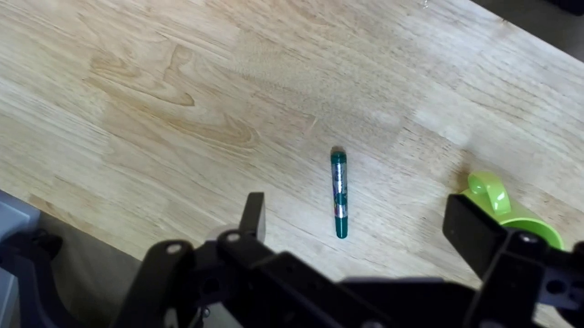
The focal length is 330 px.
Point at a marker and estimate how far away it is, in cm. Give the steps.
Location: (340, 196)
Opposite edges: (337, 146), (340, 238)
Size in the image = √((340 − 337)² + (238 − 146)²) = 92 px
Physical size ≈ 12.2 cm
Depth = focal length × physical size / size in the image = 330 × 12.2 / 92 = 43.8 cm
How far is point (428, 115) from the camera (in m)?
0.401
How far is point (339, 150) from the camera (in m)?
0.427
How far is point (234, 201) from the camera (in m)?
0.467
